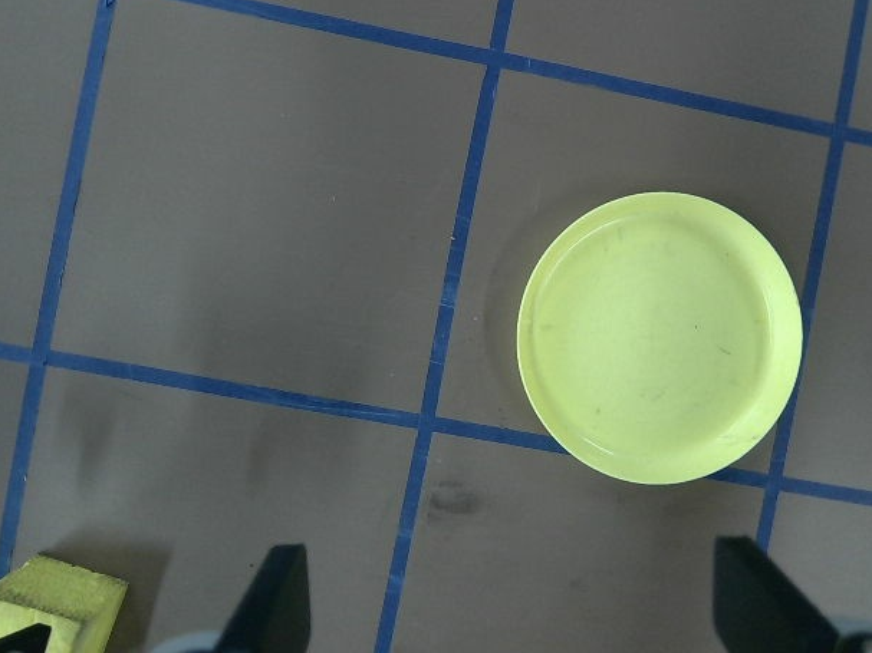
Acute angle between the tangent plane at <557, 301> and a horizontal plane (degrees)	3
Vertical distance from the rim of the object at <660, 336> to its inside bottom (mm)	12
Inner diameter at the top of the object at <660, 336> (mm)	172
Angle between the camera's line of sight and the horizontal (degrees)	86
